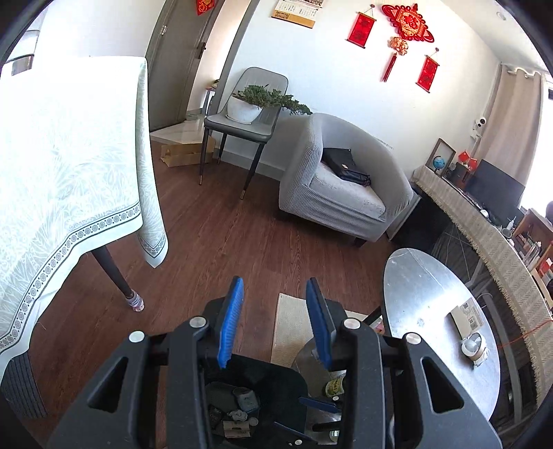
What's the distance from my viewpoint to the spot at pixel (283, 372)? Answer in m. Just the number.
0.38
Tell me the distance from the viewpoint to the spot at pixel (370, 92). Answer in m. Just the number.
1.22
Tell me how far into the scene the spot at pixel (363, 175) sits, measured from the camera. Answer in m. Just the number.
1.22
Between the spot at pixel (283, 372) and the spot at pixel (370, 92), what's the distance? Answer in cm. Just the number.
171
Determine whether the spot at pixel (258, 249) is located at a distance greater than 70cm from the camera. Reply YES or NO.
YES
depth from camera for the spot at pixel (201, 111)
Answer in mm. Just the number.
2728
